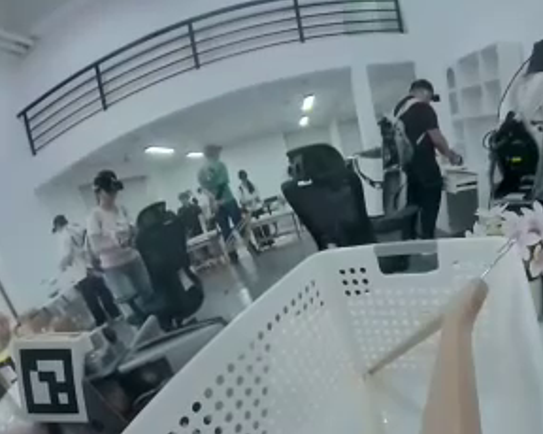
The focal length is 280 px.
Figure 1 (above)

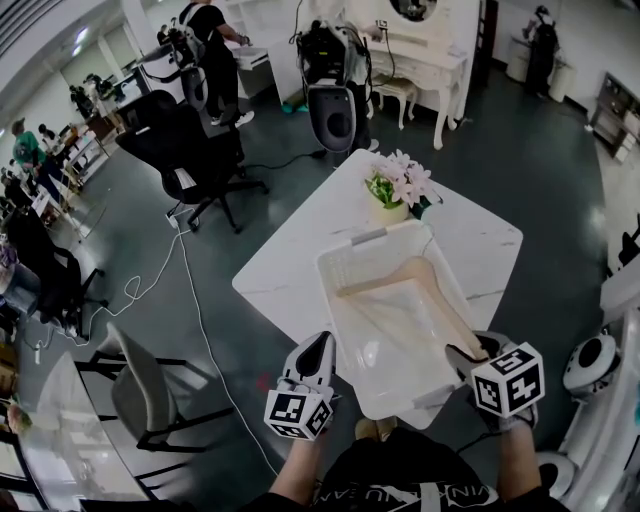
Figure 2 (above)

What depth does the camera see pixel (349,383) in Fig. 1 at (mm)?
The camera is 351 mm from pixel (349,383) in Fig. 1.
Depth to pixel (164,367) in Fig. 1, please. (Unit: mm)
Its depth is about 232 mm.
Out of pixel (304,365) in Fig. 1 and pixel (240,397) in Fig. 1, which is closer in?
Pixel (240,397) in Fig. 1 is nearer.
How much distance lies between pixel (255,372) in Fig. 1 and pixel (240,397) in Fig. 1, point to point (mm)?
I'd say 29 mm.
